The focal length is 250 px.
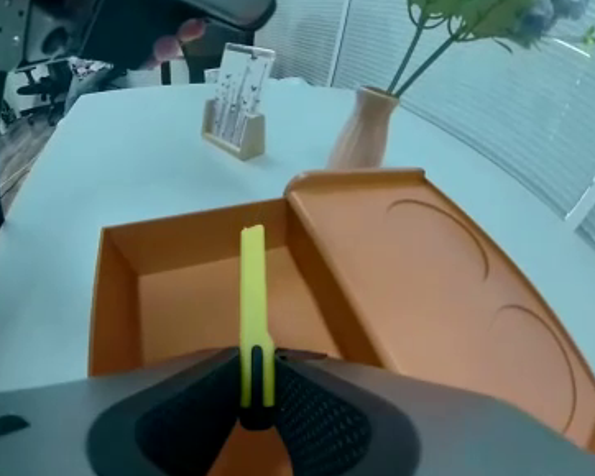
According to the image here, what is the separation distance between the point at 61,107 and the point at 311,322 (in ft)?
13.994

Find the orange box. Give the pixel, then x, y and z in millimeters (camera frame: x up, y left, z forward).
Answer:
(160, 306), at (-51, 97, 158)

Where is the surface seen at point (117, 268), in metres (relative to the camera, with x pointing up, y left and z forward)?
(-0.021, 0.115, 0.134)

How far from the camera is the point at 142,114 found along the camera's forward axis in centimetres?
41.3

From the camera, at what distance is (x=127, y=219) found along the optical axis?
0.215 metres

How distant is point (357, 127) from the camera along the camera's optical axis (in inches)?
8.89

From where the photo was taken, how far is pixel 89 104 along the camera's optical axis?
0.430 metres

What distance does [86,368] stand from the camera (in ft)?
0.382

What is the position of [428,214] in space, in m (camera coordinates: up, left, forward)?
(0.018, -0.104, 0.191)

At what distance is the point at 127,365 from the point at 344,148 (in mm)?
251

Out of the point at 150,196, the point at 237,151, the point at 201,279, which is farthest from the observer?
the point at 237,151

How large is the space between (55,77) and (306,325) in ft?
14.699

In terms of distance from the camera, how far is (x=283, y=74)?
4.988 feet

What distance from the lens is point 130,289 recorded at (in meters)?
0.147

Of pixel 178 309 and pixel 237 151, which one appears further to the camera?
pixel 237 151

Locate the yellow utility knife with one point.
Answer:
[252,306]

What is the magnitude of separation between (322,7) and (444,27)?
0.744 metres

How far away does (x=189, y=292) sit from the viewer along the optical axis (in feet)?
0.561

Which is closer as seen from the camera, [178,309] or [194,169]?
[178,309]
